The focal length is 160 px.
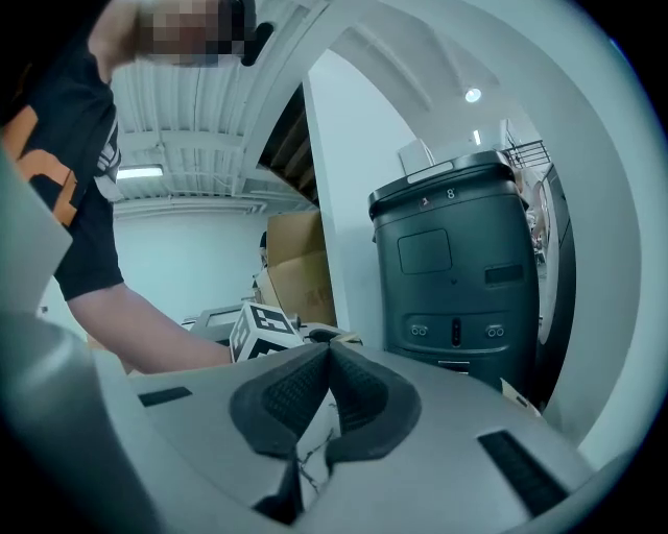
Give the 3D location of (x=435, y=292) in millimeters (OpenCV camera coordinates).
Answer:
(310, 87, 419)

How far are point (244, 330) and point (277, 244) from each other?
59.7 centimetres

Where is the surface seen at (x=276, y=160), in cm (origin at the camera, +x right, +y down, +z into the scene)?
(-78.5, -144.9, 189.1)

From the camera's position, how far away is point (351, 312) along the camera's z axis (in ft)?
2.328

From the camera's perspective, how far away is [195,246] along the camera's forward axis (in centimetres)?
242.4

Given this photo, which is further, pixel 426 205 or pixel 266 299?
pixel 266 299

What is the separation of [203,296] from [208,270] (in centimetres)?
50.1

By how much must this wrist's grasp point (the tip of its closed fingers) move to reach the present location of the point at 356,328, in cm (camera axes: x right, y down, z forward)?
(12.2, 25.6, 61.2)

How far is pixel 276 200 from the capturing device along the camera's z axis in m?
3.174

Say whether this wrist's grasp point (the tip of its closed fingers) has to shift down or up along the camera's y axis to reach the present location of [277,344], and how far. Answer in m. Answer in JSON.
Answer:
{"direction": "down", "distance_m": 0.032}

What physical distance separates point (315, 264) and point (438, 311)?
0.659 m

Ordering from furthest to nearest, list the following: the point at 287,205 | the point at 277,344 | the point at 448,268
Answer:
the point at 287,205, the point at 448,268, the point at 277,344

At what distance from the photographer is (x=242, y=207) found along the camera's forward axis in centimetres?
283.6

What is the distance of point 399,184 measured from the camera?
0.415 meters

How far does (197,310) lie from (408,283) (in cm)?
338.0

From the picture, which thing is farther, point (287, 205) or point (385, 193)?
point (287, 205)

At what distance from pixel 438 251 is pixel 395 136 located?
1.786 meters

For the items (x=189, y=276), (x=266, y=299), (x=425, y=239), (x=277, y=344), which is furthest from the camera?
(x=189, y=276)

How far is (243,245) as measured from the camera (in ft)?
9.790

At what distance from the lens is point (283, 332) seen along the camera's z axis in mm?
169

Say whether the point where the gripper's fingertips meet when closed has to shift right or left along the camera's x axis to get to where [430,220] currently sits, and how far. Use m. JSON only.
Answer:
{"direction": "right", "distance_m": 0.301}

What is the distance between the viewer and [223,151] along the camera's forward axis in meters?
1.661

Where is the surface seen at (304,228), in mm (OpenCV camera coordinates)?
(-143, -177, 779)

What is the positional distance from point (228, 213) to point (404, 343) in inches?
142.94

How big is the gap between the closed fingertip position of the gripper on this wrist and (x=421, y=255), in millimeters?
448

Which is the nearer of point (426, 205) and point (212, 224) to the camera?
point (426, 205)

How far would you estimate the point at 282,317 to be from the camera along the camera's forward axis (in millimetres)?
204
